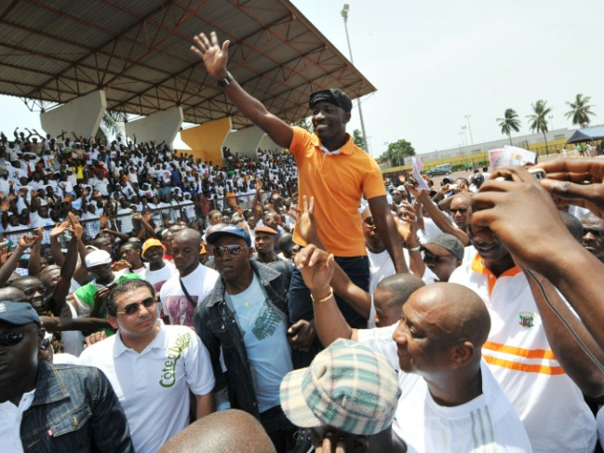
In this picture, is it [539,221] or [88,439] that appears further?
[88,439]

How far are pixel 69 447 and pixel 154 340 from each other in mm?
678

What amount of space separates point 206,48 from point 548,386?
9.48 feet

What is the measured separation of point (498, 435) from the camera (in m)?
1.30

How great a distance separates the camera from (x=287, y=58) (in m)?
16.7

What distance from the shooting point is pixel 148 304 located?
2.47m

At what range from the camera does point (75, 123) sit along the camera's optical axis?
16.3 m

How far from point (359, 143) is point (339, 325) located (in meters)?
56.2

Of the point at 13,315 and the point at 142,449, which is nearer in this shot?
the point at 13,315

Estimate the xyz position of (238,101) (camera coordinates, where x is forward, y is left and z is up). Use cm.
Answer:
(266, 43, 86)

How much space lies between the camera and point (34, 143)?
12537mm

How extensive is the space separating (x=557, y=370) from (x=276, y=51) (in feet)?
53.3

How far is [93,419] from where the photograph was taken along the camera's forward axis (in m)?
2.00

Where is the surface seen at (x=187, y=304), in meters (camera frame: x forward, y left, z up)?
(3.56, 1.05, -0.72)

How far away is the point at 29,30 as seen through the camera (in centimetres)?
1123

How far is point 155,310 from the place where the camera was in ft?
8.27

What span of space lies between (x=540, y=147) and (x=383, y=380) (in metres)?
56.6

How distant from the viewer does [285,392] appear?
1.35 meters

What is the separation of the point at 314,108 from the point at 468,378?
78.6 inches

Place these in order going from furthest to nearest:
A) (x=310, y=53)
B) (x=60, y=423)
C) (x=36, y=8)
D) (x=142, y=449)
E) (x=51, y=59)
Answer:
(x=310, y=53)
(x=51, y=59)
(x=36, y=8)
(x=142, y=449)
(x=60, y=423)

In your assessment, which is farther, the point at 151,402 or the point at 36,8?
the point at 36,8

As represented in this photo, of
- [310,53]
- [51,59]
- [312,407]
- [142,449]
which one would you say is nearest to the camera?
[312,407]

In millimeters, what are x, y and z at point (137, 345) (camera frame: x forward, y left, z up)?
(2436, 1027, -744)
